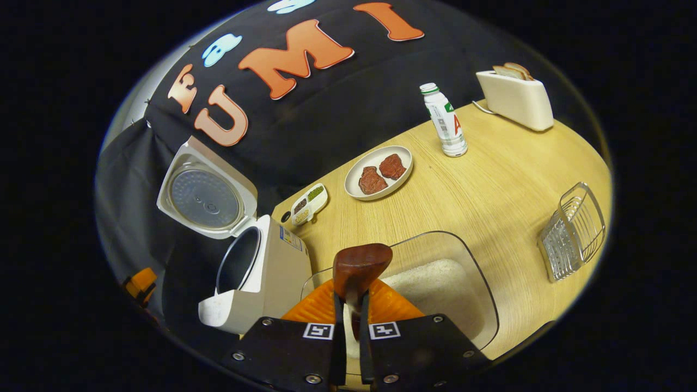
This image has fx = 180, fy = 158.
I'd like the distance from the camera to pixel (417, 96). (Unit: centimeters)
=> That's 51.6cm.
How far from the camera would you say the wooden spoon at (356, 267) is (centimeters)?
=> Roughly 8.4cm.
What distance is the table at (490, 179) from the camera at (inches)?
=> Looks like 10.1in.
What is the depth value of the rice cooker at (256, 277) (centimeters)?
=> About 20.4cm from the camera.
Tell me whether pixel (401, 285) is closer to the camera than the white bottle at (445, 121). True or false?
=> true
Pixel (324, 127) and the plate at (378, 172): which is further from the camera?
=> I'd go with pixel (324, 127).
